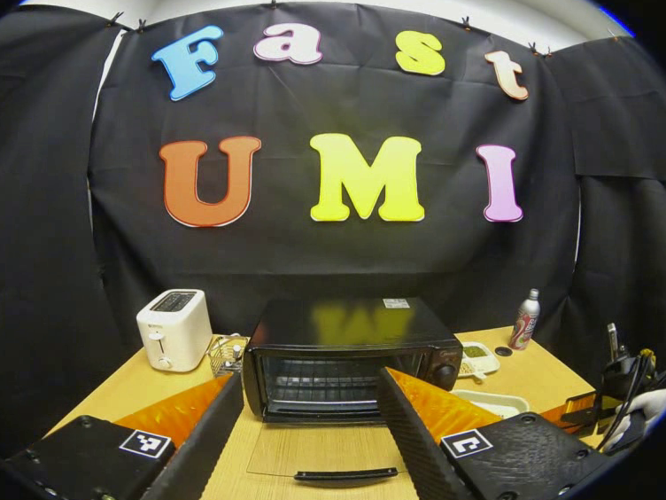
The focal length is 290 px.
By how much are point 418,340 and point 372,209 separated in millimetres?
475

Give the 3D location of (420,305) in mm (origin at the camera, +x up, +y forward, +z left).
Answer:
(-115, 500, -163)

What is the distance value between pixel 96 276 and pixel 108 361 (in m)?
0.307

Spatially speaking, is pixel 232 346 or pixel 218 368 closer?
pixel 218 368

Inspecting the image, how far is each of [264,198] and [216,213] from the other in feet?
0.453

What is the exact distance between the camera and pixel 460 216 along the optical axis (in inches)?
30.52

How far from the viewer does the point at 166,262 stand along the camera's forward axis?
2.297ft

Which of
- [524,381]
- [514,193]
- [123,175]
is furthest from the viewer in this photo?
[514,193]

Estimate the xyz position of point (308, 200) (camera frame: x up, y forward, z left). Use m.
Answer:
(0.148, 0.737, 0.064)

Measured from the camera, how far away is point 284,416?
0.377 m

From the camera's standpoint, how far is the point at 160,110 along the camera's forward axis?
2.086 feet

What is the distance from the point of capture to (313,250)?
2.455ft

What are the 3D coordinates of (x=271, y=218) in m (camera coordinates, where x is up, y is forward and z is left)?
(0.095, 0.729, 0.161)

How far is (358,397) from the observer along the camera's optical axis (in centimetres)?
42.2

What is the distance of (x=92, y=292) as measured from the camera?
58.5cm

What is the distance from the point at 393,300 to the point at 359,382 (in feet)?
0.623

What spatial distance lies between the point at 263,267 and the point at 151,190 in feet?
1.350

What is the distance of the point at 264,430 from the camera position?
36.2cm

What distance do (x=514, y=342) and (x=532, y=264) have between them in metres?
0.396

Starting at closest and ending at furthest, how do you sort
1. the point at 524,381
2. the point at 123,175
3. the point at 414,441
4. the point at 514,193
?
the point at 414,441, the point at 524,381, the point at 123,175, the point at 514,193

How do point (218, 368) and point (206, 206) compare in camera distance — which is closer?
point (218, 368)

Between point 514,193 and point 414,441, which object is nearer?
point 414,441

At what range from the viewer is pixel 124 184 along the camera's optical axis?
0.642 metres
